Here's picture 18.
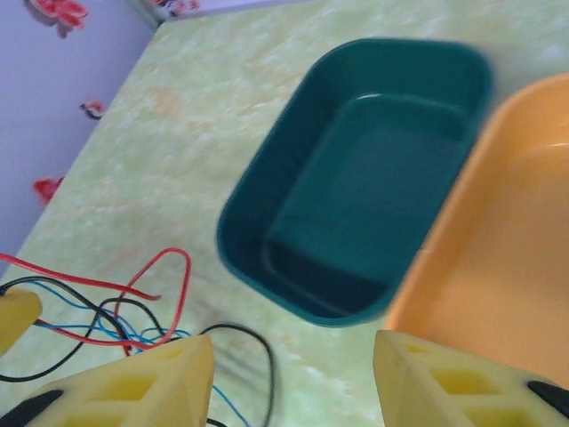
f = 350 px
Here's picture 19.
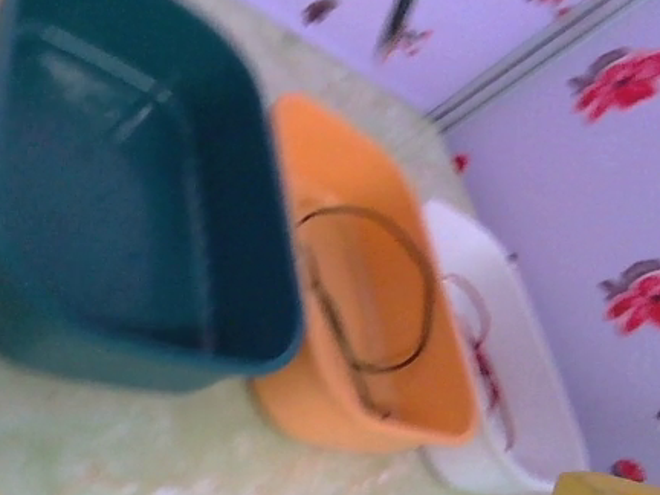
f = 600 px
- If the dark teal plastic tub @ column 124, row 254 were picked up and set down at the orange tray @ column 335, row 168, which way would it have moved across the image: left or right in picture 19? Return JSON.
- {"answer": "right"}
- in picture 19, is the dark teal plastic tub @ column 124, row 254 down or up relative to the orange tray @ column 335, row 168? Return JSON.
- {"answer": "down"}
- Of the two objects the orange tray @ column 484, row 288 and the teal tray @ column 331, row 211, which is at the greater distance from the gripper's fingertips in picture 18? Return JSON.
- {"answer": "teal tray"}
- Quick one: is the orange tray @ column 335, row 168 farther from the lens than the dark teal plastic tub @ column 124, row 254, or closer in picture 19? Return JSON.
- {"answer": "farther"}
